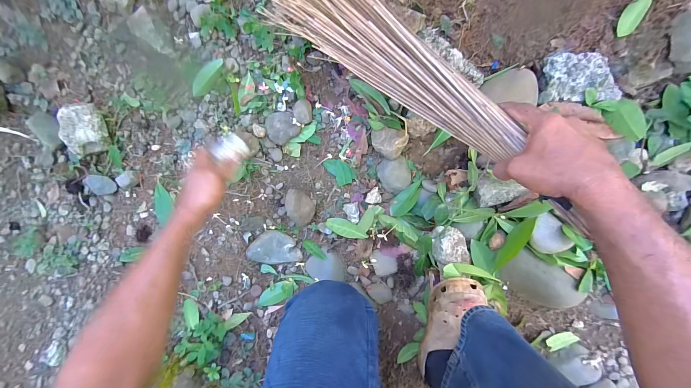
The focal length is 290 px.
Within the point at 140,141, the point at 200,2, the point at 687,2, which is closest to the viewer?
the point at 687,2

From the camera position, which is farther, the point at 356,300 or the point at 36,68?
the point at 36,68

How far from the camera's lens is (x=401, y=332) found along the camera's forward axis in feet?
2.025

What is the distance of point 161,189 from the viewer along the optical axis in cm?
69.2

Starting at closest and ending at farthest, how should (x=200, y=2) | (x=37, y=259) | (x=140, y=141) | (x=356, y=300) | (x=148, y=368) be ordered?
1. (x=148, y=368)
2. (x=356, y=300)
3. (x=200, y=2)
4. (x=140, y=141)
5. (x=37, y=259)

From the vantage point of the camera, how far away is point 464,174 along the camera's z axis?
1.874ft

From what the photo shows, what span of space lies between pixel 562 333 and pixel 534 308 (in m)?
0.071

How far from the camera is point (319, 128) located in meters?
0.620

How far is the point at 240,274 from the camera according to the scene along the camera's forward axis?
664 mm

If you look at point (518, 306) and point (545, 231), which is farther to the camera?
point (518, 306)

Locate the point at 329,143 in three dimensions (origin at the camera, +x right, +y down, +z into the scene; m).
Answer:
(-0.034, -0.109, 0.621)

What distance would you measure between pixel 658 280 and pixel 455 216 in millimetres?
353

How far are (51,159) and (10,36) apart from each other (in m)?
0.347

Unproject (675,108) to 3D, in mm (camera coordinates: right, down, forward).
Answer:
(566, -146, 498)

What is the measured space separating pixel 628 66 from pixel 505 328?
482mm

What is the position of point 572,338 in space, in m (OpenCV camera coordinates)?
(0.435, 0.277, 0.559)

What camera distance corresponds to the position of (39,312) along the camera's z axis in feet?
2.497

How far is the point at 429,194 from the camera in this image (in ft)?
1.894

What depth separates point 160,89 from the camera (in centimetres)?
66.6

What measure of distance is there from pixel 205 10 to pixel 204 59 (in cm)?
9.9

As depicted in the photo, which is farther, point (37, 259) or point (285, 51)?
point (37, 259)

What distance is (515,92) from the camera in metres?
0.501

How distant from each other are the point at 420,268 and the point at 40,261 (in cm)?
97.3
